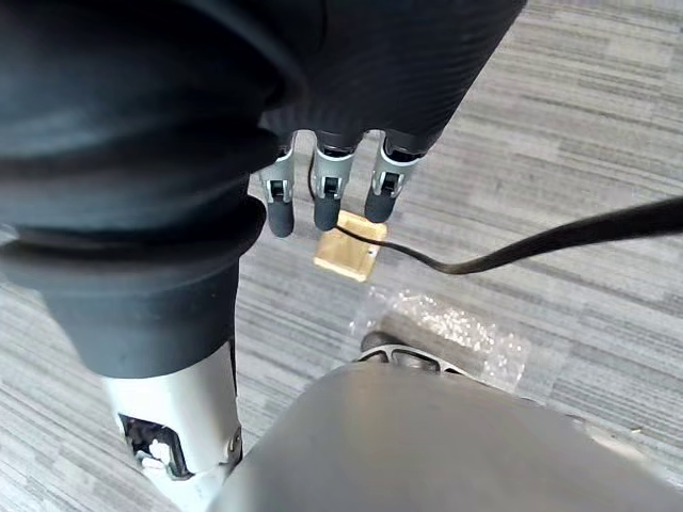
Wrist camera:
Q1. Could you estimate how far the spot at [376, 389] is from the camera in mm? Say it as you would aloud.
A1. one hundred sixty millimetres

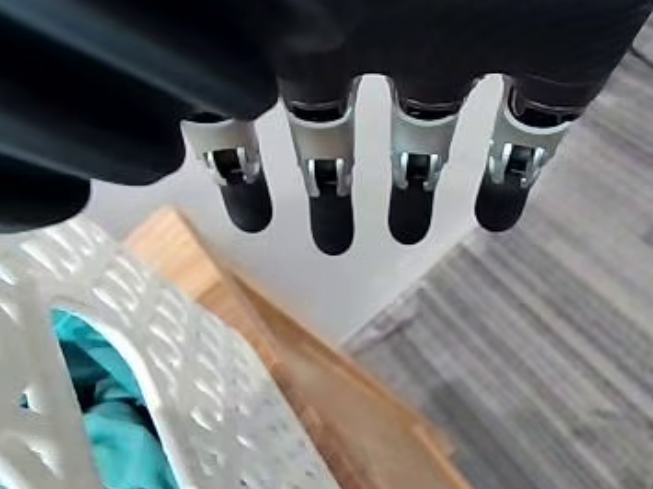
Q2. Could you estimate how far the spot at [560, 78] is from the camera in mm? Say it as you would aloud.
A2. eighty-six millimetres

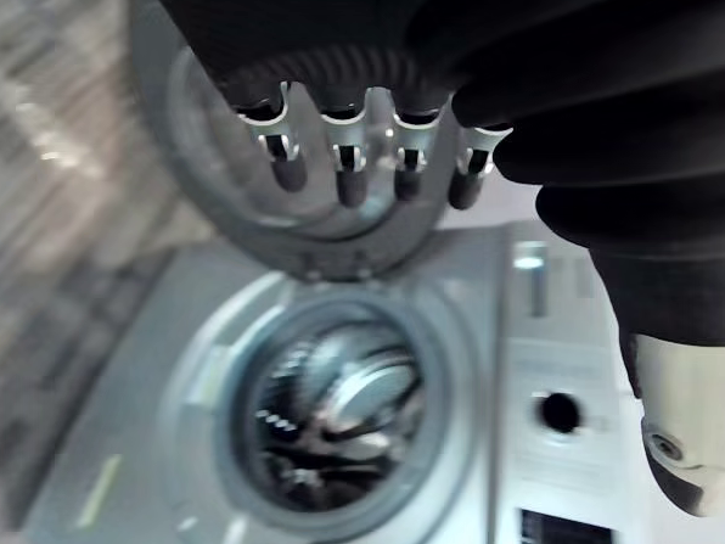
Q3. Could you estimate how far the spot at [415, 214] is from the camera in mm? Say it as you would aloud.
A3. four hundred seventy millimetres

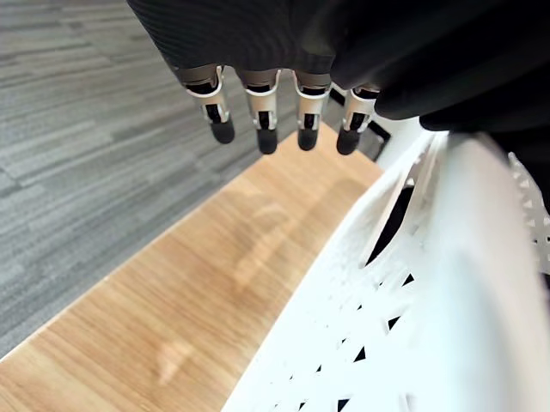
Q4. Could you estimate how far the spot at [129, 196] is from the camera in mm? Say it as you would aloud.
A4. six hundred nineteen millimetres

